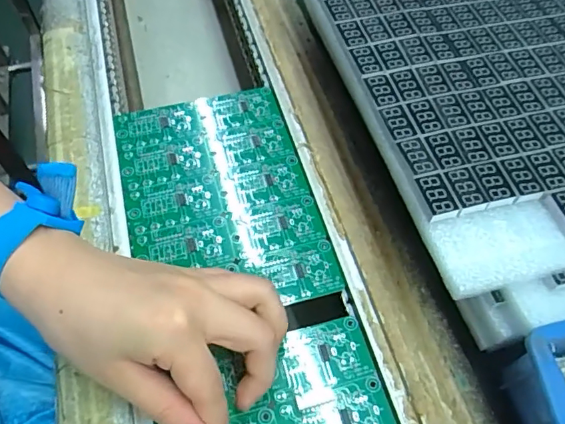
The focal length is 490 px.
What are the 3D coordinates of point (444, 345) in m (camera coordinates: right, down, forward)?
(0.093, 0.076, 0.279)

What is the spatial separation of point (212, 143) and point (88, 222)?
106 millimetres

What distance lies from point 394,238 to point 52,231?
201mm

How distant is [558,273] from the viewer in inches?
9.14

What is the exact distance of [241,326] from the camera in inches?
9.67

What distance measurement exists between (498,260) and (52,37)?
1.270 feet

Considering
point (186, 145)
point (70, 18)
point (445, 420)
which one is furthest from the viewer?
point (70, 18)

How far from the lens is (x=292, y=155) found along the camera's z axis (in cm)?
36.2

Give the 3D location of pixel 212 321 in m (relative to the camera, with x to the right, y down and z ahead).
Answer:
(-0.035, 0.054, 0.244)

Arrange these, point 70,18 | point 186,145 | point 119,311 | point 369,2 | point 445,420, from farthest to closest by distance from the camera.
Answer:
point 70,18 > point 186,145 > point 369,2 > point 445,420 > point 119,311

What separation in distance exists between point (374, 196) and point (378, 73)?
0.280ft

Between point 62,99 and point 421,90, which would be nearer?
point 421,90

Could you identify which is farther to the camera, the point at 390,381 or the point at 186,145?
the point at 186,145

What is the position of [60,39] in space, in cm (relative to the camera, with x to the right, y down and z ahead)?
(-18.6, -14.4, 40.9)

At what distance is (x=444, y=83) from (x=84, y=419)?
266 mm

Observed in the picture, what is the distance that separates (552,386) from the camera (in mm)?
212

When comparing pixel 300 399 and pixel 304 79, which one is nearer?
pixel 300 399

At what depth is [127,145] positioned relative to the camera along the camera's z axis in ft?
1.20

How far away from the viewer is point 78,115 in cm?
36.7

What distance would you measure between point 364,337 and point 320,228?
78mm

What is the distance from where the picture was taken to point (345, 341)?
29.0cm

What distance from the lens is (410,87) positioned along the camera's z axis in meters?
0.27

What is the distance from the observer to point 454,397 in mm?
265
